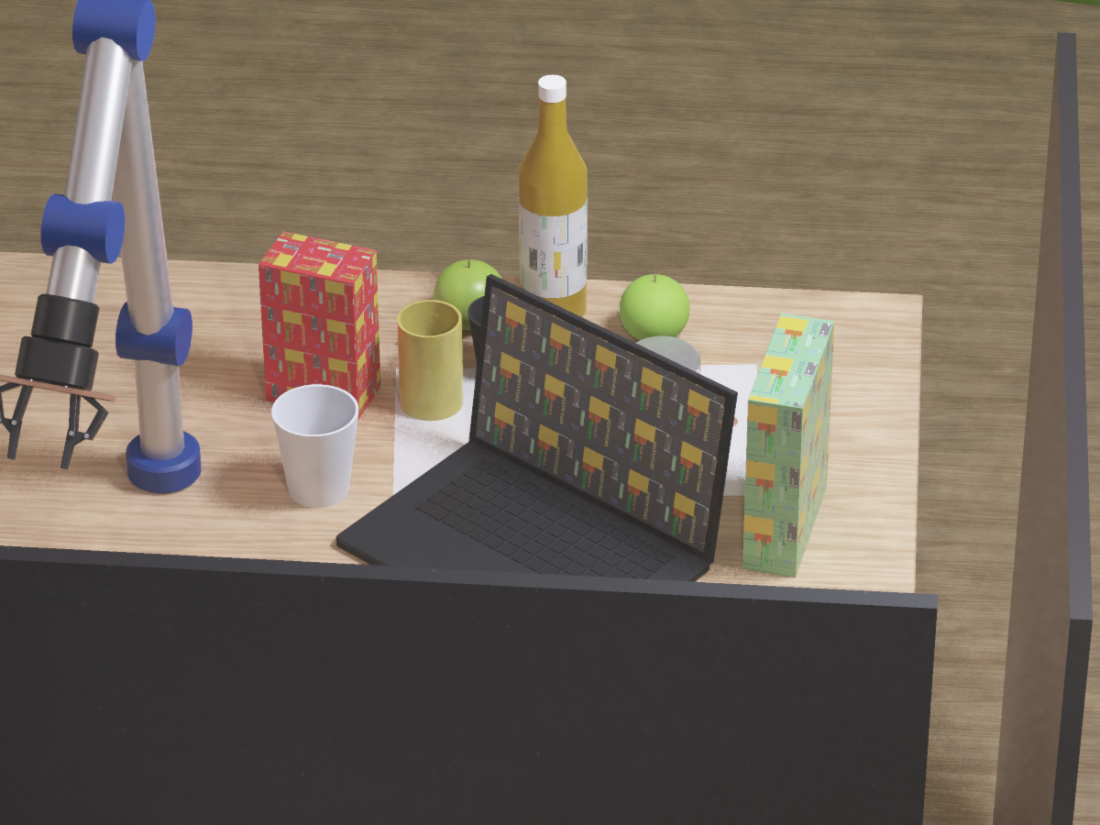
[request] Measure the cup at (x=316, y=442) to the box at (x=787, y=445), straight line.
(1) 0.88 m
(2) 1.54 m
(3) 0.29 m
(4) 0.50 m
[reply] 4
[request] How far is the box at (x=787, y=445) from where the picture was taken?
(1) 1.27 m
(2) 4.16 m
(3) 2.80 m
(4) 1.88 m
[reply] 2
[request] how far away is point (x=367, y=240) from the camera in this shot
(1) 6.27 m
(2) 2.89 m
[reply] 1
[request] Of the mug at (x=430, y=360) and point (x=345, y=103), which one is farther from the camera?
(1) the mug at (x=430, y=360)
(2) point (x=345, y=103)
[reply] 2
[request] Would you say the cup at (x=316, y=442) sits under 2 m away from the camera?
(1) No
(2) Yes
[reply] 1
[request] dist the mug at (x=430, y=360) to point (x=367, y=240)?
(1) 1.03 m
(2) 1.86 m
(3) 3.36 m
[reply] 2
